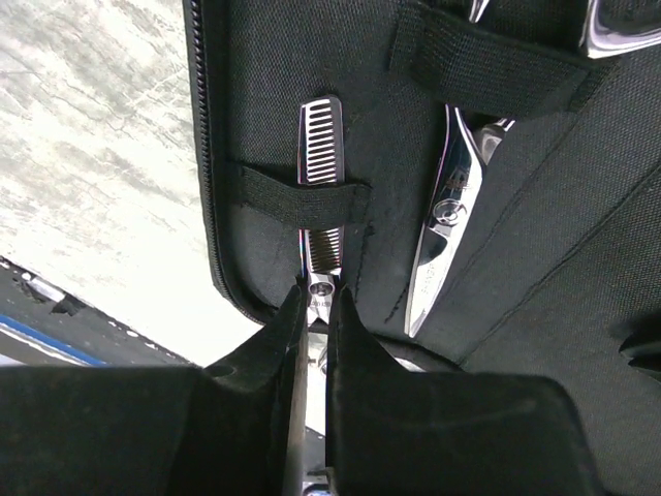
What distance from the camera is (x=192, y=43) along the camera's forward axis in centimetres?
9.2

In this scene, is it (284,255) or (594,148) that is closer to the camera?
(594,148)

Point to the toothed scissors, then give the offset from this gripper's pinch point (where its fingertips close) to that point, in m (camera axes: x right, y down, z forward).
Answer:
[318, 128], offset (0.000, -0.048, -0.046)

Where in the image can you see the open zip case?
[259, 84]

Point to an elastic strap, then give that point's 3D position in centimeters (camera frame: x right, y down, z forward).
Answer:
(270, 190), at (-2.0, -1.6, 12.0)

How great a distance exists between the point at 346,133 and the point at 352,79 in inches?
0.58

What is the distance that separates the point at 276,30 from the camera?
0.288 feet

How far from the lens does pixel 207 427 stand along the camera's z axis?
0.118ft

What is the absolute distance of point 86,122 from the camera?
115mm

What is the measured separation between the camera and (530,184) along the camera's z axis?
0.109 meters

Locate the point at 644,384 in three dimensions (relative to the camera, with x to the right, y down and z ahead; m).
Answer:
(0.133, 0.060, 0.174)

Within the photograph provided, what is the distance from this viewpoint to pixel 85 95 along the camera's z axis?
10.7 cm

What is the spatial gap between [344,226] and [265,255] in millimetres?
37

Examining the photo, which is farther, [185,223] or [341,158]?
[185,223]

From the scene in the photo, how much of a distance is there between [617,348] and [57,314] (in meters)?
0.266

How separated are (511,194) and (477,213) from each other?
0.036 feet

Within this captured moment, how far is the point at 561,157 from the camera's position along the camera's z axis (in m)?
0.101

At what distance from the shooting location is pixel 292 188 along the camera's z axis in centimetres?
11.6

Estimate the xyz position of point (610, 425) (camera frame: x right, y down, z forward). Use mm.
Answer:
(141, 93, 208)

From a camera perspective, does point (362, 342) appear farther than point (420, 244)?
No
